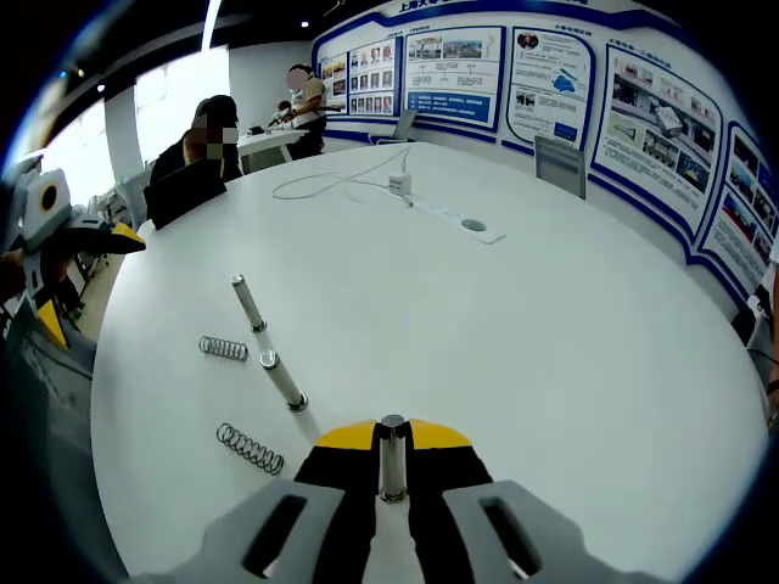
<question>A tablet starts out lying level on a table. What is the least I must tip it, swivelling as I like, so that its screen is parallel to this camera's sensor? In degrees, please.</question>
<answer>49</answer>
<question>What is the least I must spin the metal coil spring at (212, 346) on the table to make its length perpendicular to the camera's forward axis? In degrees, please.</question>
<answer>6</answer>
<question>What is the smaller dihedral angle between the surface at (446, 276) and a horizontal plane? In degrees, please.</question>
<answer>0</answer>
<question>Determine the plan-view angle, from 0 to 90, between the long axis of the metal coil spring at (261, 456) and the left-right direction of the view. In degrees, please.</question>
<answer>18</answer>
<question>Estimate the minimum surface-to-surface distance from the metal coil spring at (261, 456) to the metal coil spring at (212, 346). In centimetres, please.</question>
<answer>6</answer>
